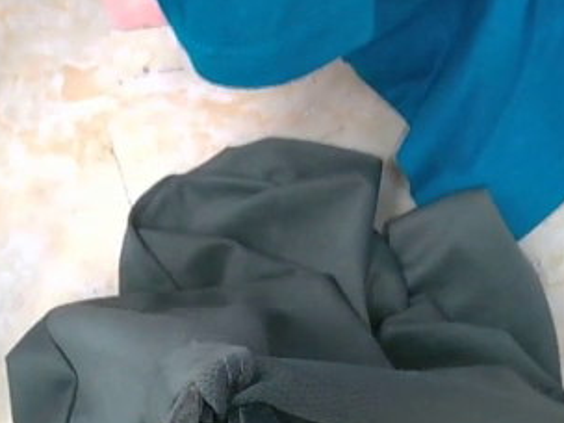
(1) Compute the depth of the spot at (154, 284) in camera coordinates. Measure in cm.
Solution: 41.5 cm.
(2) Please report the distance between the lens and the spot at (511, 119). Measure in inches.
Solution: Roughly 16.4 in.
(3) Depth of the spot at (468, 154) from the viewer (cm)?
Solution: Depth: 41.4 cm.
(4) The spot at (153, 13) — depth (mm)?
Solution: Looks like 295 mm.
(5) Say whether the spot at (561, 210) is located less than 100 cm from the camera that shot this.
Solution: Yep.
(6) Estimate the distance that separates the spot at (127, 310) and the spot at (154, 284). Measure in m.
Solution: Estimated: 0.048 m.
